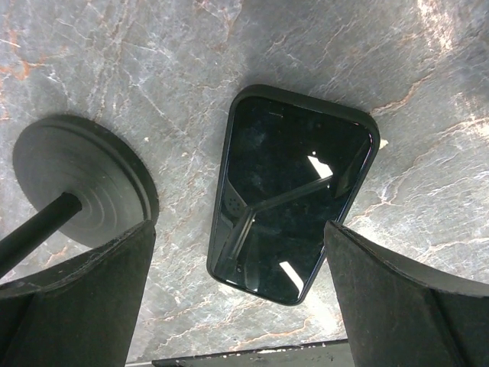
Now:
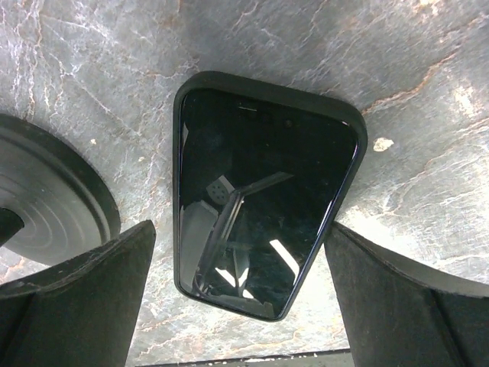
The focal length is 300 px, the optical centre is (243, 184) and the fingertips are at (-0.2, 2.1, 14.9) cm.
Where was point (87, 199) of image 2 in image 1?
[137, 187]
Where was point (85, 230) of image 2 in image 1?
[133, 214]
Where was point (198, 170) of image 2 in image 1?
[242, 163]
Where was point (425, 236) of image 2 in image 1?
[418, 224]
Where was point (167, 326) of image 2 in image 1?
[188, 314]
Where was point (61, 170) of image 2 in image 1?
[120, 161]
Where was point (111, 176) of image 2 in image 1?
[157, 169]
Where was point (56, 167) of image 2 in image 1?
[116, 158]
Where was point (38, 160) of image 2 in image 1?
[103, 152]
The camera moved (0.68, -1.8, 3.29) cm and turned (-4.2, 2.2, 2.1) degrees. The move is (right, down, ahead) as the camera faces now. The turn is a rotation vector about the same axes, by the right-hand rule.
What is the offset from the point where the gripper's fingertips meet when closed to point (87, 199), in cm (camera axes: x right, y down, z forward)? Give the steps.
In image 1: (137, 187)
Lens distortion: small
Corrected for the turn = (137, 187) rotated by (4.2, -2.2, -2.1) degrees = (123, 169)
Shift in x = 123 - 87 = 36 px
Pixels from centre = 123 - 243 = -120 px
Depth = (focal length * move right - pixels from centre * move ahead) / shift = (300 * 0.68 - (-120) * 3.29) / 36 = (204 - (-394.8)) / 36 = 598.8 / 36 = 16.6 cm
Right of the camera = (x - centre x) * depth / focal length = (87 - 243) * 16.6 / 300 = -8.6 cm
Down from the camera = (y - centre y) * depth / focal length = (199 - 184) * 16.6 / 300 = 0.8 cm
From the fingertips = (right, down, depth) - fingertips = (-8.6, 0.8, 16.6) - (-0.2, 2.1, 14.9) = (-8.4, -1.3, 1.7) cm
If I closed now, would that point be between the fingertips? no
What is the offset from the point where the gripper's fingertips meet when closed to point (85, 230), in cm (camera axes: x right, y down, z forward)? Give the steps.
In image 1: (133, 214)
Lens distortion: small
Corrected for the turn = (133, 214) rotated by (4.2, -2.2, -2.1) degrees = (121, 196)
Shift in x = 121 - 85 = 36 px
Pixels from centre = 121 - 243 = -122 px
Depth = (focal length * move right - pixels from centre * move ahead) / shift = (300 * 0.68 - (-122) * 3.29) / 36 = (204 - (-401.38)) / 36 = 605.38 / 36 = 16.8 cm
Right of the camera = (x - centre x) * depth / focal length = (85 - 243) * 16.8 / 300 = -8.8 cm
Down from the camera = (y - centre y) * depth / focal length = (230 - 184) * 16.8 / 300 = 2.6 cm
From the fingertips = (right, down, depth) - fingertips = (-8.8, 2.6, 16.8) - (-0.2, 2.1, 14.9) = (-8.6, 0.5, 1.9) cm
If I closed now, would that point be between the fingertips? no
